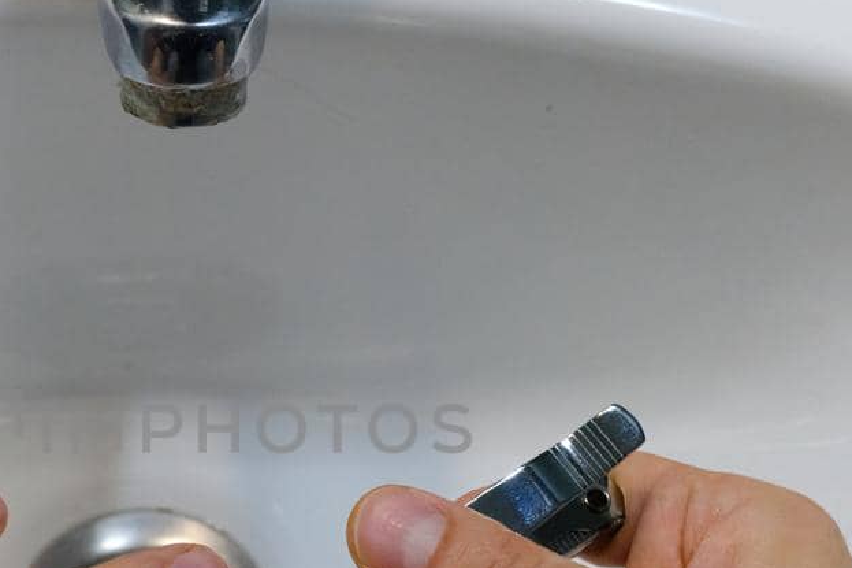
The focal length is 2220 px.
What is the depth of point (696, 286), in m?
0.519
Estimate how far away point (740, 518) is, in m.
0.464
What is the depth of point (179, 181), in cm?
51.2
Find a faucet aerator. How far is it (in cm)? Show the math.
Location: (183, 103)
Edge pixels: (122, 103), (242, 103)
Apparent span = 242 - 122 = 120 px
Real span ~ 2.3 cm
Depth = focal length * real span / apparent span = 2220 * 2.3 / 120 = 42.5 cm
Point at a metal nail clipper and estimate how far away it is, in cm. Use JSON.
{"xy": [523, 505], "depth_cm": 45.1}
